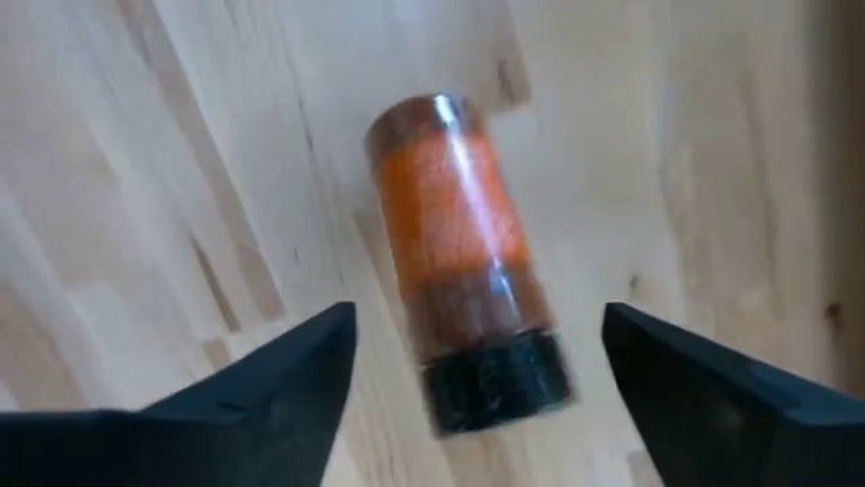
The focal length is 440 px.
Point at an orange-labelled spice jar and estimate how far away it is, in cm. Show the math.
Pixel: (425, 160)
Endpoints: (424, 96), (506, 421)
Apparent size = √((506 - 424)² + (421 - 96)²) = 335 px
True size ≈ 10.3 cm
Distance = focal length × true size / apparent size = 440 × 10.3 / 335 = 13.5 cm
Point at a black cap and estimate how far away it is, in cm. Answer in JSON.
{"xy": [508, 397], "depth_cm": 11.3}
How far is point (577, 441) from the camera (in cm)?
21.8
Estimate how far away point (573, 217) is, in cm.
19.3
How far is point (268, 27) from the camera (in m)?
0.171
